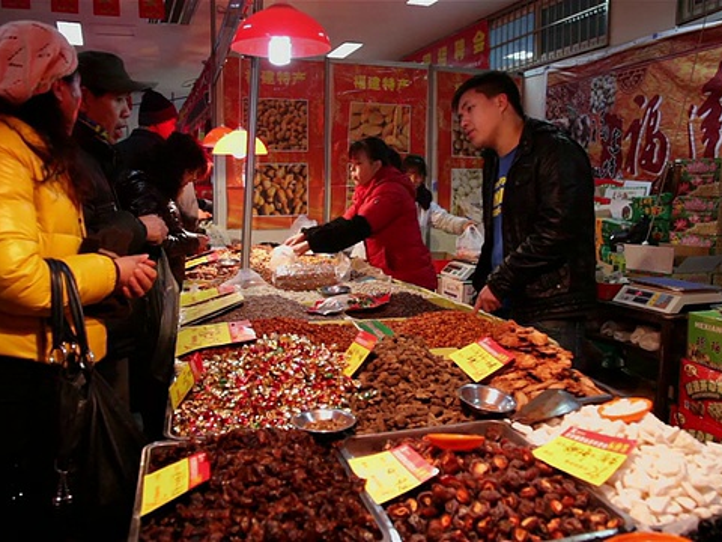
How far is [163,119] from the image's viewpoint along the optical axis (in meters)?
3.88

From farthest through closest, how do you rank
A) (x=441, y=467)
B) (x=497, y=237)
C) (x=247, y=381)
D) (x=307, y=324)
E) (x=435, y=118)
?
(x=435, y=118)
(x=497, y=237)
(x=307, y=324)
(x=247, y=381)
(x=441, y=467)

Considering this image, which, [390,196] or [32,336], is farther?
[390,196]

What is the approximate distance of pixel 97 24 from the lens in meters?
8.42

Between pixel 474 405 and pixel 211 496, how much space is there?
759 millimetres

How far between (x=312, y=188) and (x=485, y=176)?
3.78m

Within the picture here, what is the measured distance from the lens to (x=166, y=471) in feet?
4.14

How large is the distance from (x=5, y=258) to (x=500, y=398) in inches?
51.4

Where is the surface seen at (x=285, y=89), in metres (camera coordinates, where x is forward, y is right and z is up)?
(6.32, -0.82, 1.94)

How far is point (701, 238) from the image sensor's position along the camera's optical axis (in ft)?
12.3

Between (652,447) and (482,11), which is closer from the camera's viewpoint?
(652,447)

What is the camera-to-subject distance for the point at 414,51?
10.2m

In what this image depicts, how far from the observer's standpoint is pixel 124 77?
2352mm

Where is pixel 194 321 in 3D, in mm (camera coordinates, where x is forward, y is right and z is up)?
(2582, -730, -221)

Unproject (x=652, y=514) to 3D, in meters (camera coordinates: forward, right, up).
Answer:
(1.16, 0.57, -0.48)

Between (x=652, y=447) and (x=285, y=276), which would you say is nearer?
(x=652, y=447)

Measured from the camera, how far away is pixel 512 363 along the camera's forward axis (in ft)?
6.38

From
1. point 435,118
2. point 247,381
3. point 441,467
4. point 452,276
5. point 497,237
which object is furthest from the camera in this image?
point 435,118

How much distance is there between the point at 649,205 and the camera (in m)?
3.90

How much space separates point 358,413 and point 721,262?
3179mm

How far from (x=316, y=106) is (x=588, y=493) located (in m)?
5.78

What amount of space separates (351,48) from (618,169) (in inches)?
230

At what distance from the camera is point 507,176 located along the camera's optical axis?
2.73 meters
